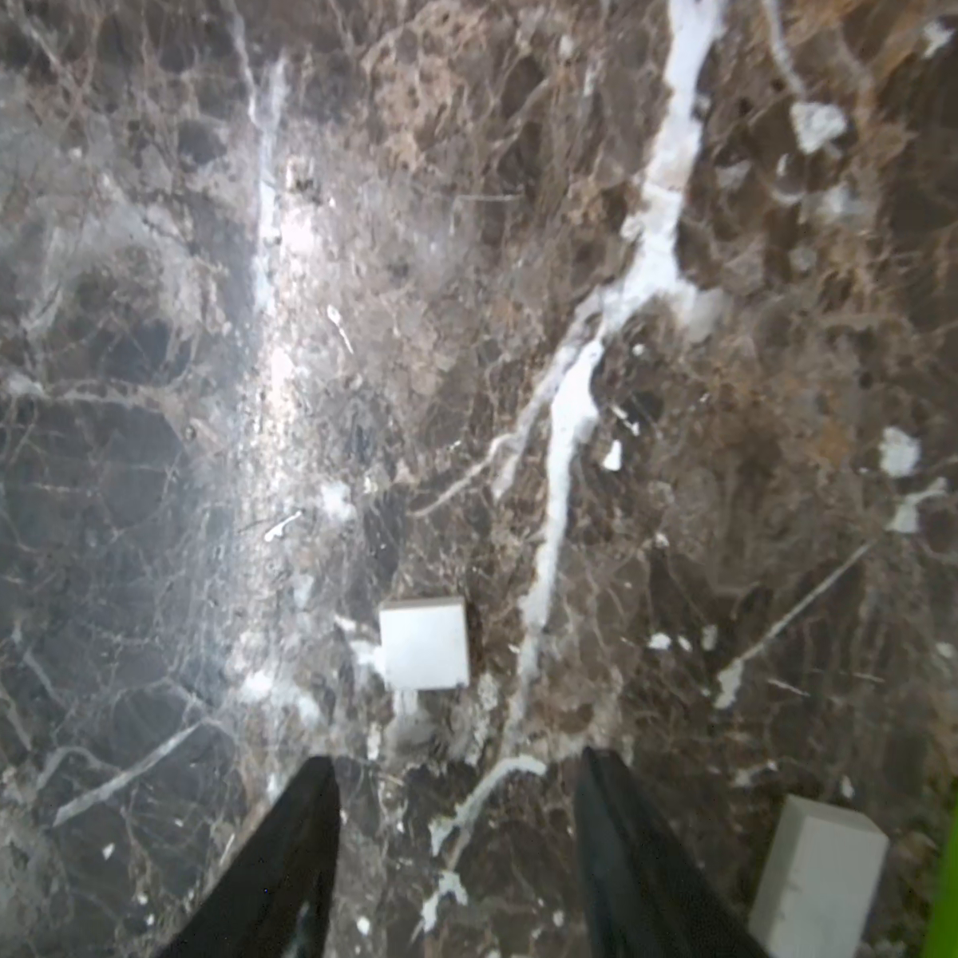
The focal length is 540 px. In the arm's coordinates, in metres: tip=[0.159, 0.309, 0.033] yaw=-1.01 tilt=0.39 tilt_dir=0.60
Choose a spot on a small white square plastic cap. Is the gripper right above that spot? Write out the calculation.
Small white square plastic cap: at (424, 645)
Going straight down, the gripper lands at: (465, 710)
Error right in the picture ≈ -0.008 m
Error up in the picture ≈ 0.017 m
Picture right, in the arm's axes = (cos(yaw), sin(yaw)) = (cos(-1.01), sin(-1.01)) = (0.532, -0.847)
Picture up, in the arm's axes = (-sin(yaw), cos(yaw)) = (0.847, 0.532)
Move = error right × picture right + error up × picture up = -0.008 × (0.532, -0.847) + 0.017 × (0.847, 0.532) = (0.010, 0.016) m
New position = tip + move = (0.159, 0.309) + (0.010, 0.016) = (0.169, 0.325) m
Length of the move = √(0.010² + 0.016²) = 0.019 m
Lined up (within 0.02 m)? 0.019 < 0.02, so yes
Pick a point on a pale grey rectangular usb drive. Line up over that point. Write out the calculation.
Pale grey rectangular usb drive: at (821, 861)
Going straight down, the gripper lands at: (465, 710)
Error right in the picture ≈ 0.074 m
Error up in the picture ≈ -0.024 m
Picture right, in the arm's axes = (cos(yaw), sin(yaw)) = (cos(-1.01), sin(-1.01)) = (0.532, -0.847)
Picture up, in the arm's axes = (-sin(yaw), cos(yaw)) = (0.847, 0.532)
Move = error right × picture right + error up × picture up = 0.074 × (0.532, -0.847) + (-0.024) × (0.847, 0.532) = (0.019, -0.075) m
New position = tip + move = (0.159, 0.309) + (0.019, -0.075) = (0.178, 0.234) m
Length of the move = √(0.019² + (-0.075)²) = 0.077 m
Lined up before the move (within 0.02 m)? 0.077 ≥ 0.02, so no
